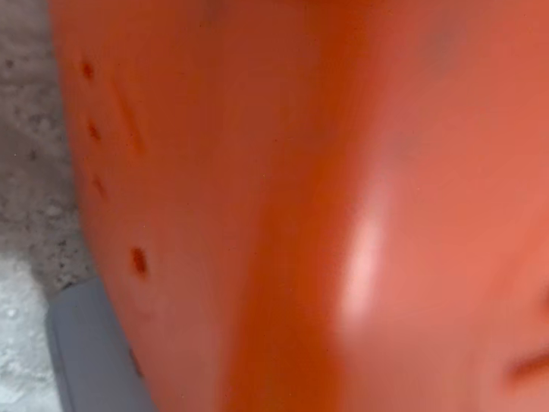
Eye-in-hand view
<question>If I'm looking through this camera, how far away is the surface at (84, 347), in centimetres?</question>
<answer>Depth: 7.7 cm.</answer>
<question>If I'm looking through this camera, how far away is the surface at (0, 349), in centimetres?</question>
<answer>Depth: 8.6 cm.</answer>
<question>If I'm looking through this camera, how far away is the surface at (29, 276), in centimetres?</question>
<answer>Depth: 8.3 cm.</answer>
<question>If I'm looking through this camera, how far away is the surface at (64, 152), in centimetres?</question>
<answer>Depth: 7.7 cm.</answer>
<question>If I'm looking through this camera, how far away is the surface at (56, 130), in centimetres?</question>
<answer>Depth: 7.4 cm.</answer>
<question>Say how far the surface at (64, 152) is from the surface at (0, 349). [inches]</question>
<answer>Close to 1.6 in.</answer>
